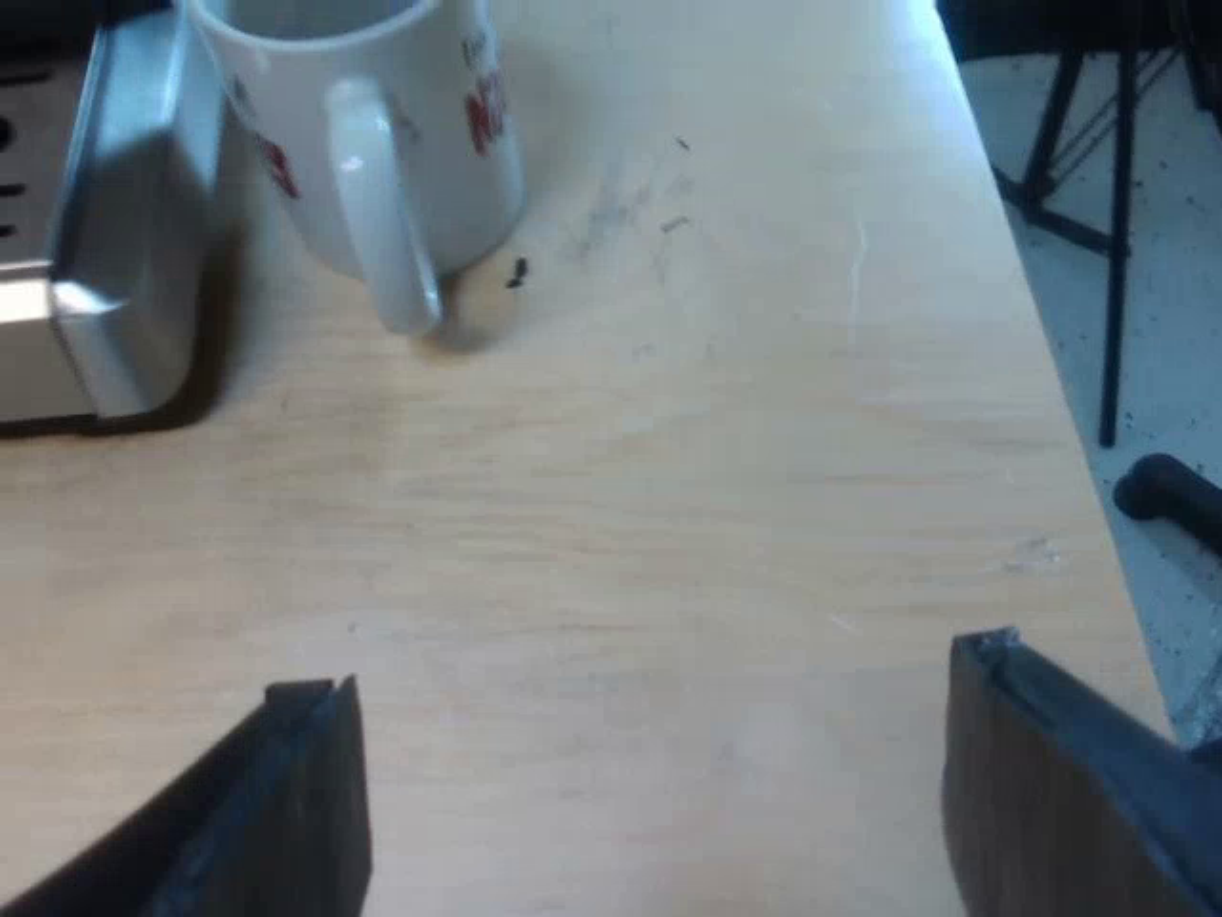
Hey, could you tell me where the mug handle sits relative to the gripper camera? Give me x, y, z in millimeters, with the axes defined as x right, y down, z forward.
-68, -83, 307
Report the vector from the camera to the white mug as three numbers in millimeters, with axes x right, y down, z forward.
-68, -101, 312
